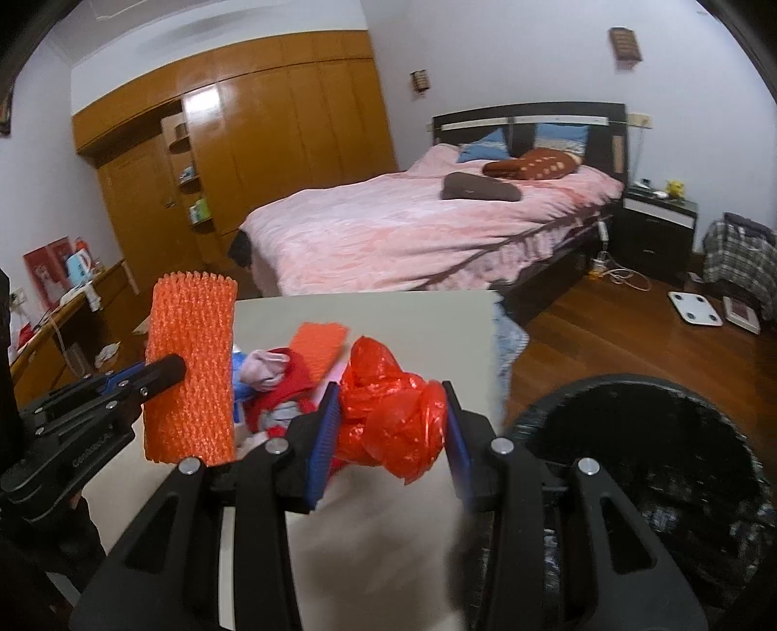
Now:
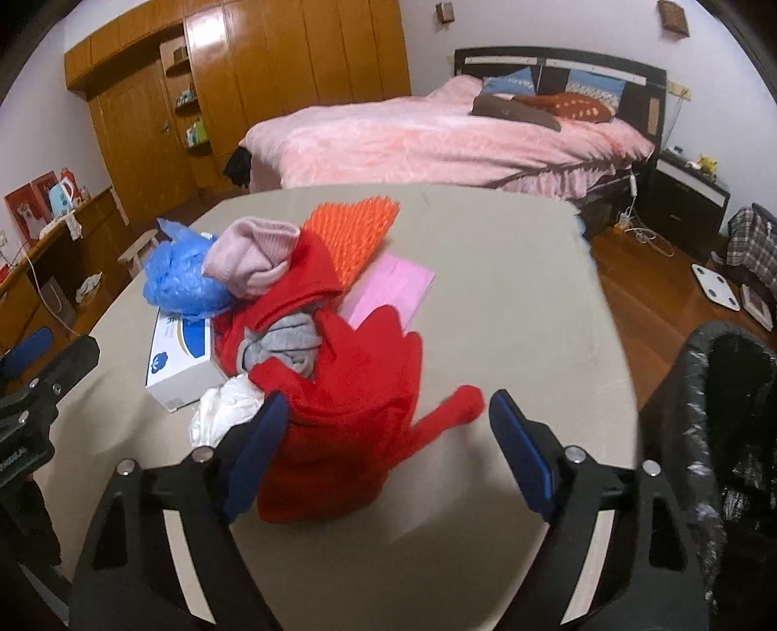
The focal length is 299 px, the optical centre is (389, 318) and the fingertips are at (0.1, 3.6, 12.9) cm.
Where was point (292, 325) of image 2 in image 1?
[287, 407]
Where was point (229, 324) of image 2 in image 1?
[252, 405]
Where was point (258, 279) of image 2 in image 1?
[267, 383]
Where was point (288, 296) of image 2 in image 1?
[284, 392]
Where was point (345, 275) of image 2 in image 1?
[316, 376]
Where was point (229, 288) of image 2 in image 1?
[252, 386]
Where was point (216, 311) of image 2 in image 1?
[245, 398]
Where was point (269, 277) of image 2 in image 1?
[273, 382]
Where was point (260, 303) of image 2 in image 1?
[269, 395]
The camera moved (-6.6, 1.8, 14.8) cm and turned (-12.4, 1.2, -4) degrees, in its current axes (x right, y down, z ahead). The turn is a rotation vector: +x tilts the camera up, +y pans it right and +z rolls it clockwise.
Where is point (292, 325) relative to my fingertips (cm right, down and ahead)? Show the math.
Match in image 1: (287, 407)
Lens distortion: too large to triangulate
Estimated depth ≈ 14.6 cm
Right of the camera ≈ -5.0 cm
Down from the camera ≈ 0.4 cm
Offset = (right, down, depth) - fingertips = (-5.0, 0.4, 14.6) - (0.1, 3.6, 12.9) = (-5.1, -3.2, 1.7) cm
Between the fingers? no
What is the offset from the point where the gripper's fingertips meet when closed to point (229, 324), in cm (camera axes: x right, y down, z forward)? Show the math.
Match in image 1: (252, 405)
Lens distortion: too large to triangulate
Estimated depth ≈ 17.8 cm
Right of the camera ≈ -10.7 cm
Down from the camera ≈ 0.4 cm
Offset = (right, down, depth) - fingertips = (-10.7, 0.4, 17.8) - (0.1, 3.6, 12.9) = (-10.8, -3.2, 4.9) cm
Between the fingers? no
